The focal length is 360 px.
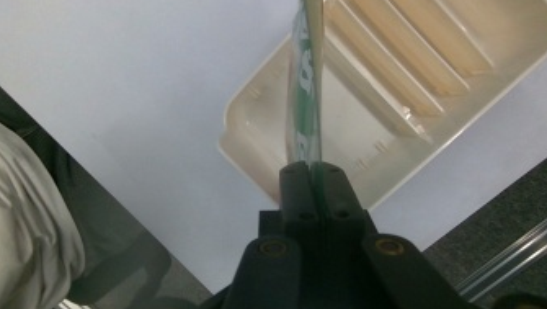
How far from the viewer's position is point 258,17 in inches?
13.43

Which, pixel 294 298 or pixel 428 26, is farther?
pixel 428 26

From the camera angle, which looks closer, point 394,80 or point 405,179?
point 405,179

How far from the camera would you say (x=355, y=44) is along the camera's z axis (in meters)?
0.329

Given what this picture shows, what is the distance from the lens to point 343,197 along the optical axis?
0.309ft

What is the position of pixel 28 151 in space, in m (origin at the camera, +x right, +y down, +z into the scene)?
(-0.344, -0.004, 0.500)

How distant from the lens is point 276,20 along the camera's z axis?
13.38 inches

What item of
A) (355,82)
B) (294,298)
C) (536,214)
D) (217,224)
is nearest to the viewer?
(294,298)

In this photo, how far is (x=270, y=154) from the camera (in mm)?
359

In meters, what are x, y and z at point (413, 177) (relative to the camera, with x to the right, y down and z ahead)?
(0.144, 0.024, 0.362)

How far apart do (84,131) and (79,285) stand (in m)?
0.357

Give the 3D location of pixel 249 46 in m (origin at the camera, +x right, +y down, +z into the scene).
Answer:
(-0.023, -0.104, 0.348)

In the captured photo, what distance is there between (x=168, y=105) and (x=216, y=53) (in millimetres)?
73

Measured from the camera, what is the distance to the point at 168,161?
38.1 centimetres

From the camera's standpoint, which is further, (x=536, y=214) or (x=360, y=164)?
(x=536, y=214)

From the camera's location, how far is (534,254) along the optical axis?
3.694 feet

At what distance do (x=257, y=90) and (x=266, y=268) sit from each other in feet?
0.960

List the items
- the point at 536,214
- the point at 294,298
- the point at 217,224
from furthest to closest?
the point at 536,214
the point at 217,224
the point at 294,298

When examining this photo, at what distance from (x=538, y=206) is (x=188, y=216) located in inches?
46.22

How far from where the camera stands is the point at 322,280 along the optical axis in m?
0.084

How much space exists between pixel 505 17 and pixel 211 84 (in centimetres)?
26.0

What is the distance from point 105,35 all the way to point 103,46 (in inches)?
0.44

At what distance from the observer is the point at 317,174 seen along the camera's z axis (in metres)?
0.114
